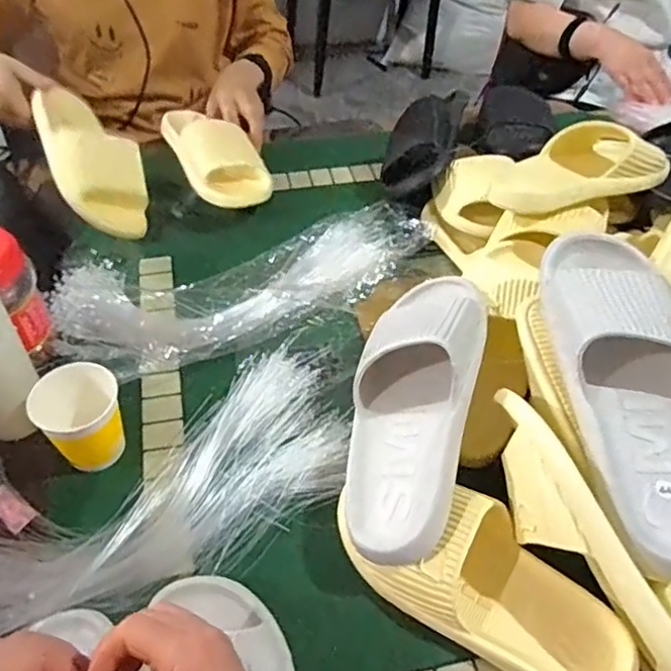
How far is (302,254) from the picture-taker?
2.441 ft

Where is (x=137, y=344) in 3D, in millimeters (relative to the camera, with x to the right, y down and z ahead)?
(-212, 9, 656)

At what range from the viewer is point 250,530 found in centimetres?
52.1

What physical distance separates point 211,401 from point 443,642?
0.305 m

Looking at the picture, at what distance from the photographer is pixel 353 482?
1.695ft

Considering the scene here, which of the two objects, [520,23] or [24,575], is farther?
[520,23]

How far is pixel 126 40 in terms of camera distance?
902 millimetres

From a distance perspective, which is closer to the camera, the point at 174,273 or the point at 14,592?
the point at 14,592

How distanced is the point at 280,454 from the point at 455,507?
0.554 feet

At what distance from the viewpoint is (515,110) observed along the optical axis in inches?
34.63

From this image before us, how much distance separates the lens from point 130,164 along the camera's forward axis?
768 millimetres

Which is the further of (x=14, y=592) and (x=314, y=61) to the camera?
(x=314, y=61)

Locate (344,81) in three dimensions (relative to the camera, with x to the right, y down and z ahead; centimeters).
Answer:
(3.4, -100.9, 242.4)

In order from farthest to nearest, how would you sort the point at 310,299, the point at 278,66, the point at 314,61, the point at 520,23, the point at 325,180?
the point at 314,61, the point at 520,23, the point at 278,66, the point at 325,180, the point at 310,299

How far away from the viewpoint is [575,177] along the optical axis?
664 millimetres

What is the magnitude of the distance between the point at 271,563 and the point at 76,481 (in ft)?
0.647

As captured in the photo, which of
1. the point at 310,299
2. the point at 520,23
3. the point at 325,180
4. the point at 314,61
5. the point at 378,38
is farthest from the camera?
the point at 378,38

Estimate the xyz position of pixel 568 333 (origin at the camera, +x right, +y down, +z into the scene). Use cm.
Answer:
(19.3, -0.1, 50.6)

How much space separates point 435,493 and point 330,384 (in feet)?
0.647

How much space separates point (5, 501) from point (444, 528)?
38.1 centimetres

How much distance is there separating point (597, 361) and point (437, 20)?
7.352 feet

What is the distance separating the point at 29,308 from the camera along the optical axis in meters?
0.609

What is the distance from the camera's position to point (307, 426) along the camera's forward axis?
591 millimetres
